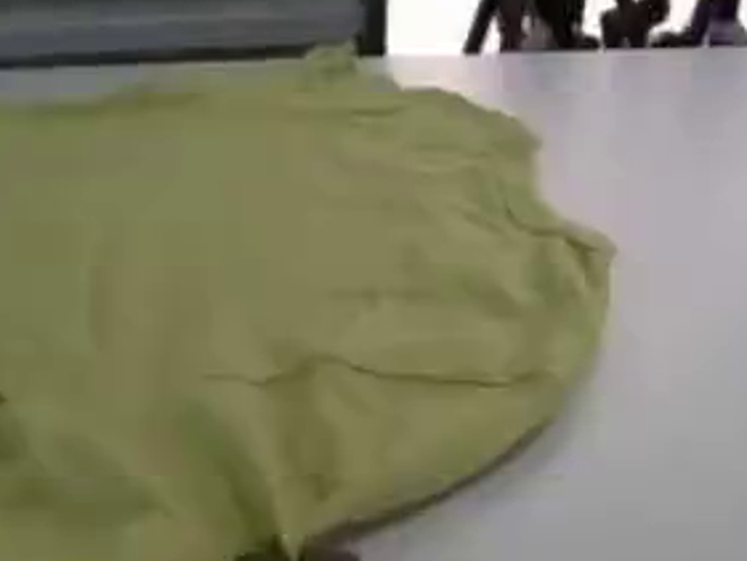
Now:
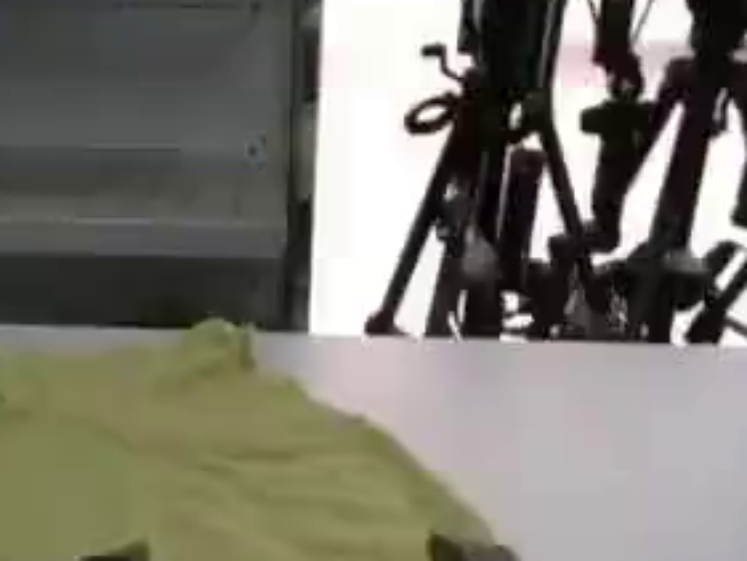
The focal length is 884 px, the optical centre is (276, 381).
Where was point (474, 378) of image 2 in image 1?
[523, 72]
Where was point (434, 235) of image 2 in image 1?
[495, 24]
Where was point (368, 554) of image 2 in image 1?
[448, 152]
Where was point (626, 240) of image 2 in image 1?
[674, 13]
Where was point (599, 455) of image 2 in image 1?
[613, 105]
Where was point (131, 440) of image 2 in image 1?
[276, 113]
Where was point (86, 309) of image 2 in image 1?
hidden
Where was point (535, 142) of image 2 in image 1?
out of view
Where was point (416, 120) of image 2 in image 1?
out of view
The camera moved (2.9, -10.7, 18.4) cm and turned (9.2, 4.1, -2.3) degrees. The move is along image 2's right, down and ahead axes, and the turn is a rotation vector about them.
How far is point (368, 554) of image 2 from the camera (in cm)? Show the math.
Match in image 1: (448, 152)
Lens distortion: small
With the camera's turn undone = (448, 152) rotated by (-9.2, -4.1, 2.3) degrees = (385, 306)
Parallax in y = 306 - 554 = -248 px
Pixels from centre = 306 - 381 = -75 px
Depth = (focal length × move down - pixels from centre × move ahead) / parallax = (884 × (-10.7) - (-75) × 18.4) / (-248) = (-9458.8 - (-1380)) / (-248) = -8078.8 / (-248) = 32.6 cm
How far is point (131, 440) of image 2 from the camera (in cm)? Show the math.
Match in image 1: (276, 113)
Lens distortion: small
With the camera's turn undone = (276, 113) rotated by (-9.2, -4.1, 2.3) degrees = (221, 261)
Parallax in y = 261 - 440 = -179 px
Pixels from centre = 261 - 381 = -120 px
Depth = (focal length × move down - pixels from centre × move ahead) / parallax = (884 × (-10.7) - (-120) × 18.4) / (-179) = (-9458.8 - (-2208)) / (-179) = -7250.8 / (-179) = 40.5 cm
